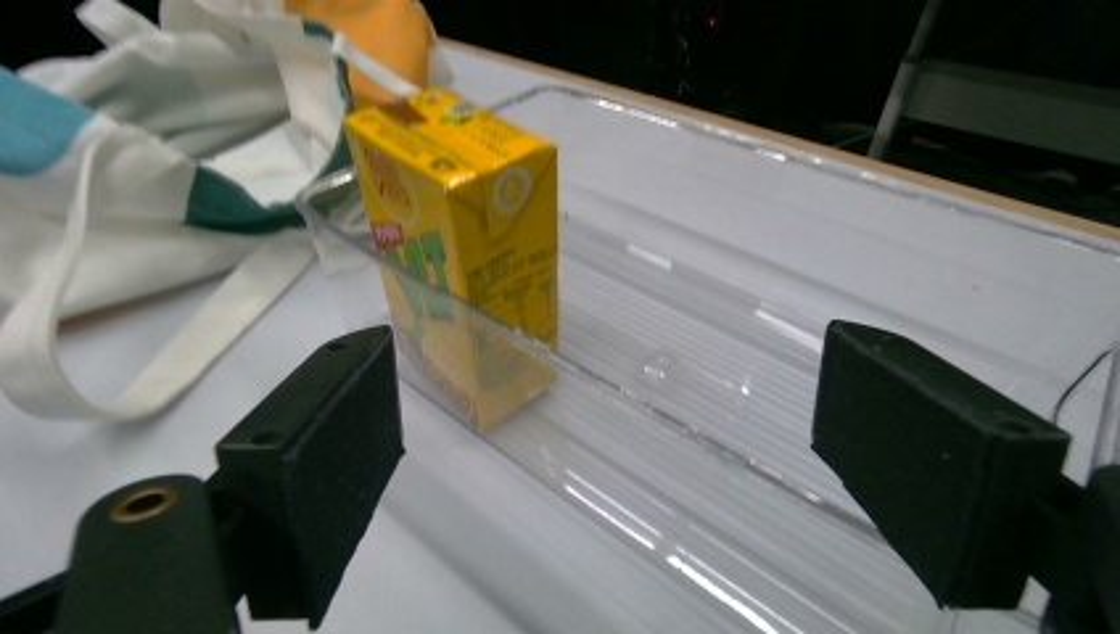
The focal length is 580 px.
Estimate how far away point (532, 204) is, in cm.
17.9
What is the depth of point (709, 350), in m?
0.27
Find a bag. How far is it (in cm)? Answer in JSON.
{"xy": [196, 188], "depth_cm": 27.4}
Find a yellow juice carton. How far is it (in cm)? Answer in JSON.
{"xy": [455, 170], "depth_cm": 16.0}
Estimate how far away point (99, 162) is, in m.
0.24
